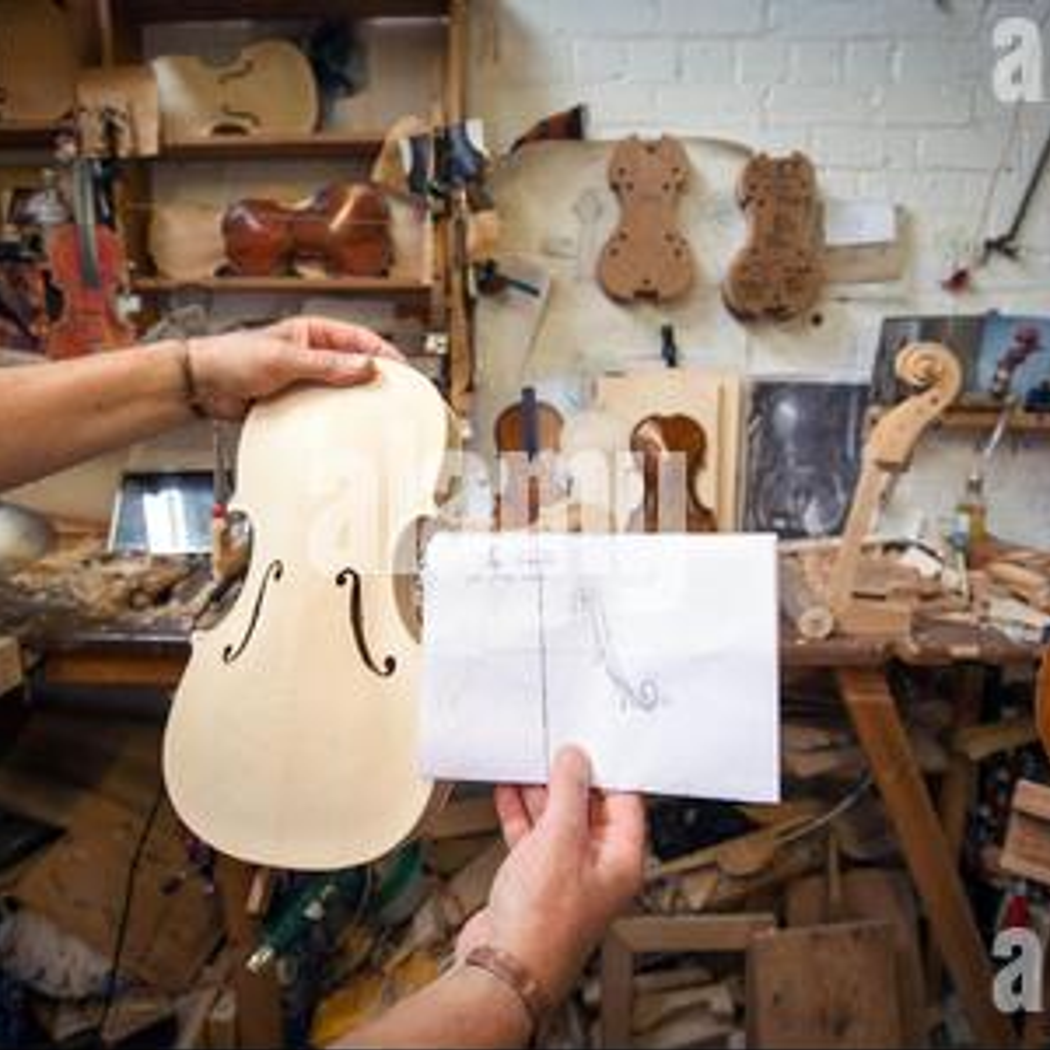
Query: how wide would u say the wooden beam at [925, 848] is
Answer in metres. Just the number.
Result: 0.08
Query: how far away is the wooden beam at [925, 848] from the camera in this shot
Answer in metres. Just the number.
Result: 1.61
